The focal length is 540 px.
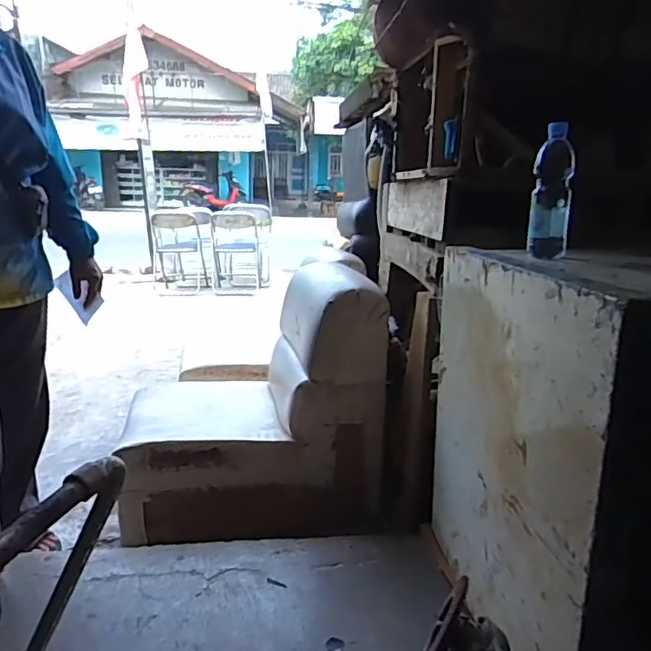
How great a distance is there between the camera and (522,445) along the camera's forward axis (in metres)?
0.812

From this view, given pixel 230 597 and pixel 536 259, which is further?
pixel 230 597

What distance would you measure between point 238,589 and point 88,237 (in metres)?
0.910

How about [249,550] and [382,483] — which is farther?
[382,483]

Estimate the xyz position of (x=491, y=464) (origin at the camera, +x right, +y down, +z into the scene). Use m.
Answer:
(0.281, 0.235, 0.923)

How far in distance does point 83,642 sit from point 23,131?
1.007 meters

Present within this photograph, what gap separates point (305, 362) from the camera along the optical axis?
1508mm

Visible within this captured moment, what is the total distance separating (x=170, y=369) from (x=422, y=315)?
1.616 meters

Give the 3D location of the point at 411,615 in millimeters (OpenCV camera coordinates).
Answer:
(172, 578, 1085)

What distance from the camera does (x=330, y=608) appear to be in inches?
42.79

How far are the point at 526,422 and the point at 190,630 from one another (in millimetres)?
741

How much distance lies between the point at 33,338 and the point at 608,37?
1535 millimetres

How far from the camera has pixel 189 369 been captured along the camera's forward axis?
6.650 ft

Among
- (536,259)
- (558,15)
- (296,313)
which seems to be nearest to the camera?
(536,259)

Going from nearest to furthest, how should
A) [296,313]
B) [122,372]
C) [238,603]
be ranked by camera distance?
[238,603] < [296,313] < [122,372]

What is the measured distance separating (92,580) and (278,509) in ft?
1.637

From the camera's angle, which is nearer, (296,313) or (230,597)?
(230,597)

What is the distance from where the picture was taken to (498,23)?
4.177 ft

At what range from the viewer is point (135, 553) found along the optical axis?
1.232 meters

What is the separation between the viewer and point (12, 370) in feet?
4.082

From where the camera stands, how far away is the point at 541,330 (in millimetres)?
746

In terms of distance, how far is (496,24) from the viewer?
1275 mm

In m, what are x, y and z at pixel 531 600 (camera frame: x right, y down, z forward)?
(0.302, 0.403, 0.797)
